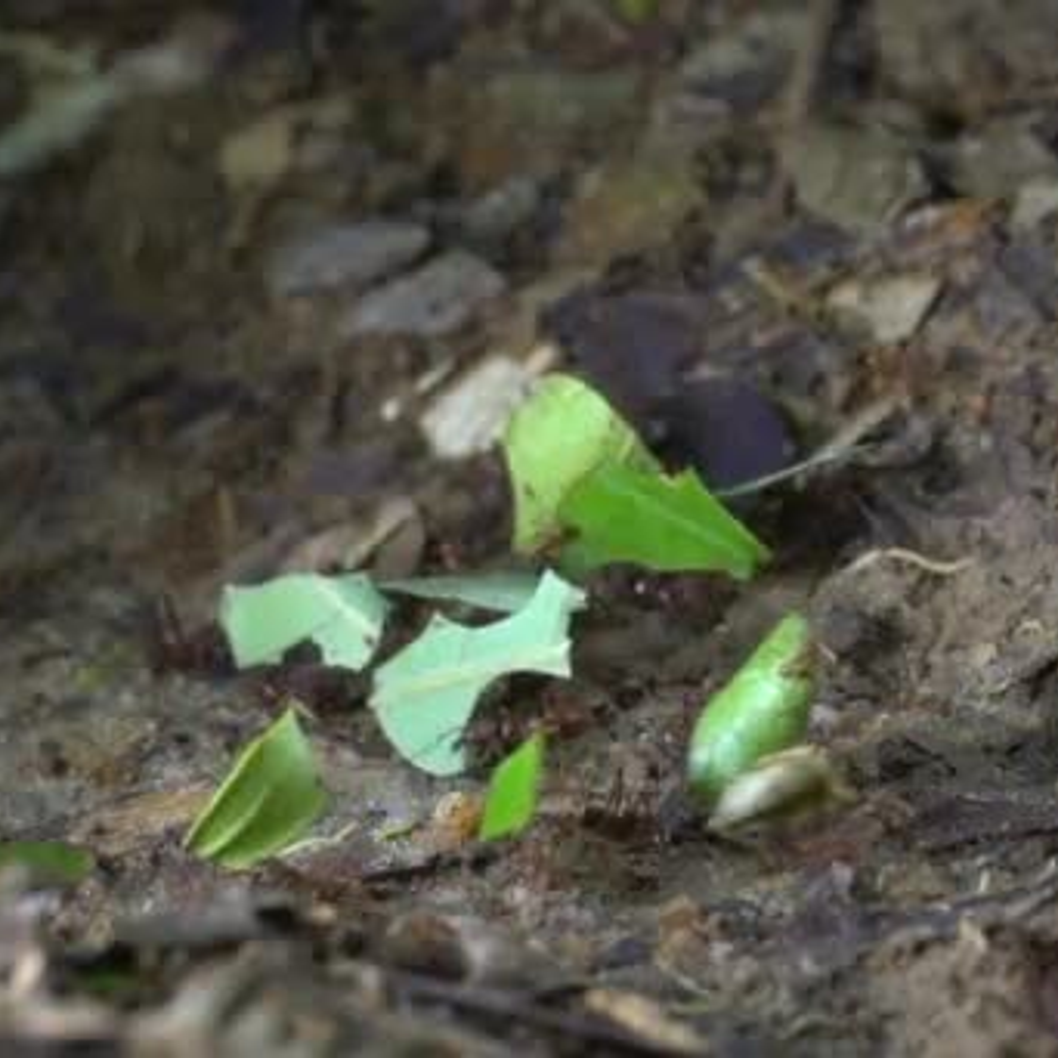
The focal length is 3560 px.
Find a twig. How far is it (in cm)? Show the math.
Position in the image: (824, 450)
Edges: (719, 496), (895, 409)
Span in pixels = √((895 - 719)² + (496 - 409)²) = 196 px
True span ≈ 1.7 cm
Depth = focal length · true span / span in pixels = 3560 · 1.7 / 196 = 30.9 cm
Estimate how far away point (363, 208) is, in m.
0.35
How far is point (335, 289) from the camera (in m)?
0.34
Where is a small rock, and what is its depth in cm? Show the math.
Position in the image: (344, 255)
Edges: (264, 276), (431, 236)
Span in pixels = √((431 - 264)² + (276 - 236)²) = 172 px
True span ≈ 1.7 cm
Depth = focal length · true span / span in pixels = 3560 · 1.7 / 172 = 35.2 cm
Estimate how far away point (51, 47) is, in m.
0.37
